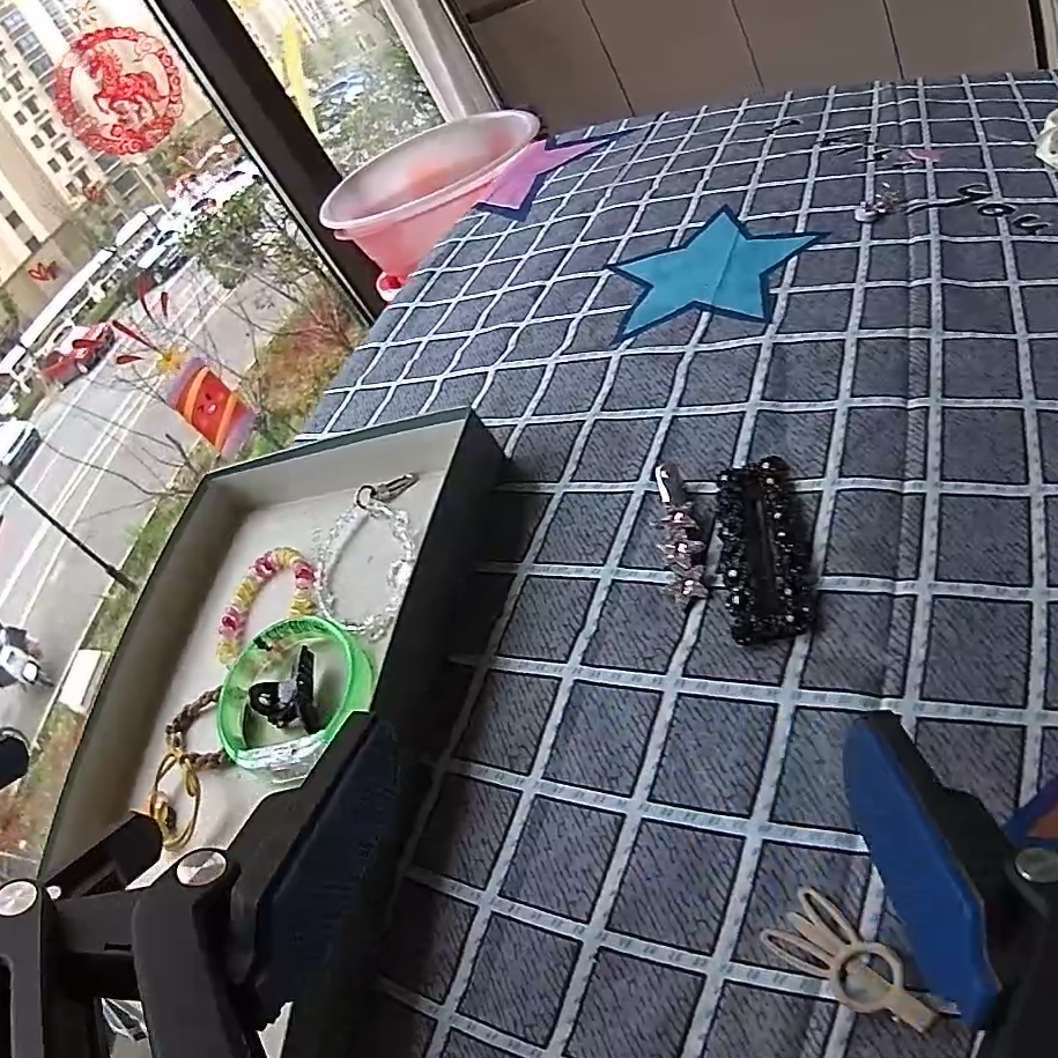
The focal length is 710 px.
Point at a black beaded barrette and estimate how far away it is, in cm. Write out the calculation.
Pixel: (755, 503)
Edge pixels: (720, 559), (805, 542)
Apparent size = √((805 − 720)² + (559 − 542)²) = 87 px
Real size ≈ 3.0 cm
Distance = focal length × real size / apparent size = 710 × 3.0 / 87 = 24.5 cm
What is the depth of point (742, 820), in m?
0.196
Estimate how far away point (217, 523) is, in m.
0.389
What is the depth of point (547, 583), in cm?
27.9
